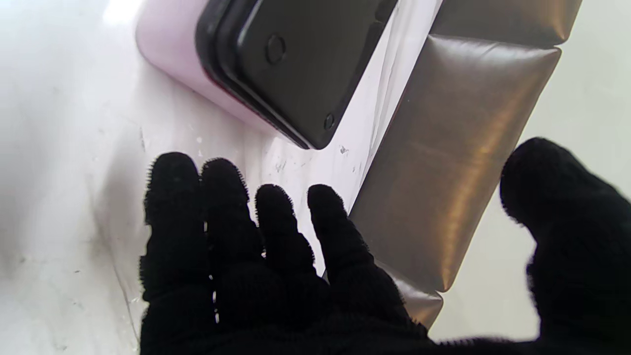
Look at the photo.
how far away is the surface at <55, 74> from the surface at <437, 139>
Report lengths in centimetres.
44.7 cm.
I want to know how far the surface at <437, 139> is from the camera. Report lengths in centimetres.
43.6 cm.
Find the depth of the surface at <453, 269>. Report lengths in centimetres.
38.7 cm.
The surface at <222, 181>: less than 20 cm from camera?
Yep.
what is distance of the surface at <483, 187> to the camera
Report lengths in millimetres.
392 mm.
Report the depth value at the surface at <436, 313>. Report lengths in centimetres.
38.5 cm.
